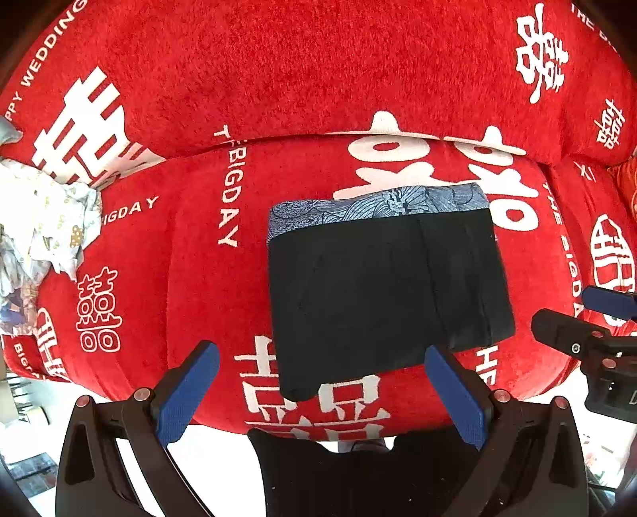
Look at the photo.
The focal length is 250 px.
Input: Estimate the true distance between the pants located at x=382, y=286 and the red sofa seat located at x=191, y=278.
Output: 287mm
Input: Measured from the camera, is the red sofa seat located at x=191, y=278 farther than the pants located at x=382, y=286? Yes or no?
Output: yes
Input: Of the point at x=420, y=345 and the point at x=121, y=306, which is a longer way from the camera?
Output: the point at x=121, y=306
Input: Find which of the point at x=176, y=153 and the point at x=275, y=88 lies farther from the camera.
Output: the point at x=176, y=153
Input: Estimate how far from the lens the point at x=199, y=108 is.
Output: 283mm
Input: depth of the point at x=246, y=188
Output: 363mm
